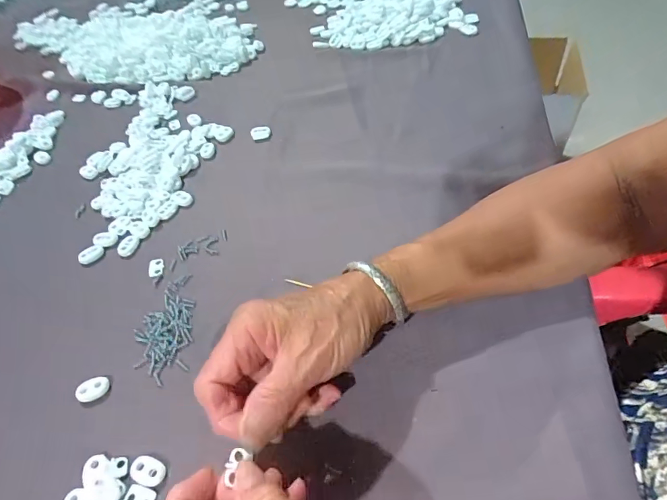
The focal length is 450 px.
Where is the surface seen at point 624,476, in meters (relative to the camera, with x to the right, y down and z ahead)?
(0.168, 0.131, 0.258)

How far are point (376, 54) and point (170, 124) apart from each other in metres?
0.28

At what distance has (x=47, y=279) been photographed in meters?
0.45

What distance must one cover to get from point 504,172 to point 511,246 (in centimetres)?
14.8

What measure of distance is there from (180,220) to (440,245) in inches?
10.00

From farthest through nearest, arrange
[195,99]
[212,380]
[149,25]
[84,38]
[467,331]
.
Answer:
[84,38] → [149,25] → [195,99] → [467,331] → [212,380]

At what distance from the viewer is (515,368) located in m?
0.30

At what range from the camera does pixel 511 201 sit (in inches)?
12.55

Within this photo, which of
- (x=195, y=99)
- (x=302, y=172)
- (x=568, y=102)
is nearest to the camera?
(x=302, y=172)

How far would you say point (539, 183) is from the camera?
1.075ft

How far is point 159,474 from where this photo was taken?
0.911 feet

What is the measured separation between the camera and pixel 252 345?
0.25 meters

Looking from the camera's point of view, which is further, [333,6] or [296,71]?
[333,6]

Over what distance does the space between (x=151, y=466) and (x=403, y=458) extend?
15.7cm

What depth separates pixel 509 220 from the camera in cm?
30.7

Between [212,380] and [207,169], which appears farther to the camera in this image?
[207,169]

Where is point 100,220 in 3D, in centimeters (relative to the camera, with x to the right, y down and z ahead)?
(-23.2, -3.0, 44.4)

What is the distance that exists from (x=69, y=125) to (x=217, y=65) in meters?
0.20

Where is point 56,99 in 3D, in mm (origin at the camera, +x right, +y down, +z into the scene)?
(-370, -201, 597)

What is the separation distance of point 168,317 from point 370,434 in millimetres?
181

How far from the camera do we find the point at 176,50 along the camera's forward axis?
592mm

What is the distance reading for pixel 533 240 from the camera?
303 millimetres

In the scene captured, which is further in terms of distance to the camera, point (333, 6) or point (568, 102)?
point (568, 102)
